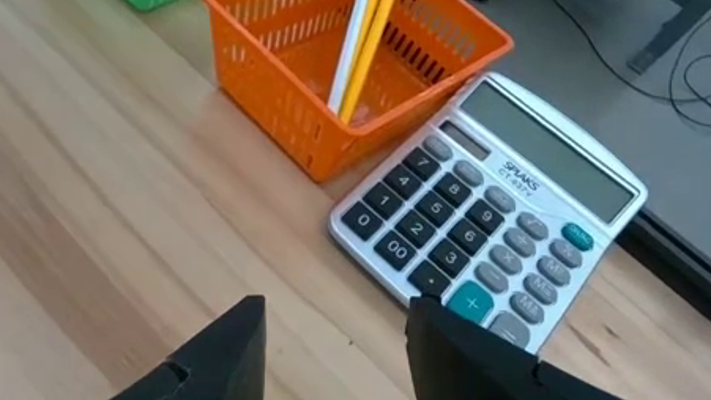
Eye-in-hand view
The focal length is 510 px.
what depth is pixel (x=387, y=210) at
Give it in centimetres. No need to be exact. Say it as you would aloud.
Twenty-six centimetres
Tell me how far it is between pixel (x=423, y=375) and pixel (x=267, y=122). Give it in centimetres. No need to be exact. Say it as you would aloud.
Twenty centimetres
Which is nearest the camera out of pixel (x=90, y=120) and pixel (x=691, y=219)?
Pixel (x=90, y=120)
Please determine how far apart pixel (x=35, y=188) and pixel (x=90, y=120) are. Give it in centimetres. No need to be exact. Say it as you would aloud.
Five centimetres
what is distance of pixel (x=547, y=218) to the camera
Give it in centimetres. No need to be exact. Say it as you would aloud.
Twenty-nine centimetres
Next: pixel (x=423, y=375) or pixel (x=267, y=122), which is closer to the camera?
Pixel (x=423, y=375)
